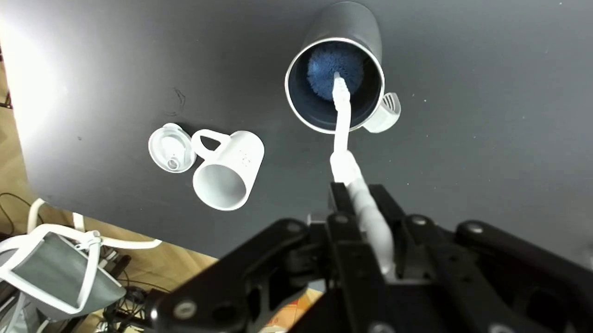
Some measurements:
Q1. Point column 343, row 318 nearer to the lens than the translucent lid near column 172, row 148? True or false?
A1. True.

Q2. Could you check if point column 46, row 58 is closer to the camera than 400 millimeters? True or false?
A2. False.

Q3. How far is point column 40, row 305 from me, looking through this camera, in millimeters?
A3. Looks like 1318 millimeters.

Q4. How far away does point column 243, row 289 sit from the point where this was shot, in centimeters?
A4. I'd say 9.1 centimeters.

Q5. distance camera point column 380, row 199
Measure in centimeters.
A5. I'd say 14.9 centimeters.

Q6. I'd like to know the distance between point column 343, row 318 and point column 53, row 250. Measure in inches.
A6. Roughly 61.9 inches in a straight line.

